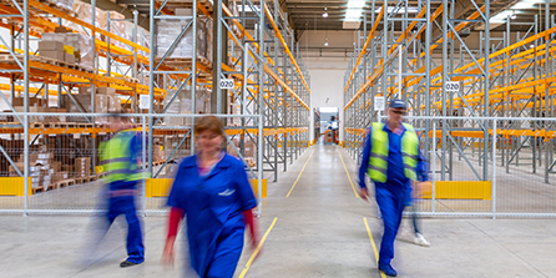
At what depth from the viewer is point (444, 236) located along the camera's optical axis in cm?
662

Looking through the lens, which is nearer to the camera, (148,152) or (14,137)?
(148,152)

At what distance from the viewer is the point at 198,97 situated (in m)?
12.2

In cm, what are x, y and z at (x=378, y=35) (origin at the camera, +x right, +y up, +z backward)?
(480, 491, -2084)

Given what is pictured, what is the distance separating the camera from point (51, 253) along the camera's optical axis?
6079 mm

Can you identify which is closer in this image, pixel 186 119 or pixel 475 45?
pixel 186 119

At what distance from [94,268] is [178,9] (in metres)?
8.05

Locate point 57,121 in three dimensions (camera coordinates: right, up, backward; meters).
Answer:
(-5.42, 0.45, -11.72)

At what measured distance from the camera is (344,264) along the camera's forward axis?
5.33 m

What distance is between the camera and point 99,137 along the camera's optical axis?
15.9 meters

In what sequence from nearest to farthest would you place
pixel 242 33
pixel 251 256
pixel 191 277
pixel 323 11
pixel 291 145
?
pixel 191 277
pixel 251 256
pixel 242 33
pixel 291 145
pixel 323 11

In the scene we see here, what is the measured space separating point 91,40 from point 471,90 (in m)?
18.3

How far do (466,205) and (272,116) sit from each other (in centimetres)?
1067

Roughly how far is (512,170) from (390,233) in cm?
1380

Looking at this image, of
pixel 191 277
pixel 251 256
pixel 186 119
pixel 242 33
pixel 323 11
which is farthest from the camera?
pixel 323 11

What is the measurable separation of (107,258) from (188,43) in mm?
6176

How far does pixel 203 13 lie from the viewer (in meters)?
11.5

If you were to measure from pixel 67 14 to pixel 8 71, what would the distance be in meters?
2.08

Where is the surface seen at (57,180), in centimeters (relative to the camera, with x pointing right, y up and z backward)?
(-543, -101, -1181)

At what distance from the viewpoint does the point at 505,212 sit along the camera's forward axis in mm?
8049

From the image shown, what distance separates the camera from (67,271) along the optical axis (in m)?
5.36

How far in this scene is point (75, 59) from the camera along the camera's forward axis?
12.2 meters

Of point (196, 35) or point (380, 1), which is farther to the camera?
point (380, 1)
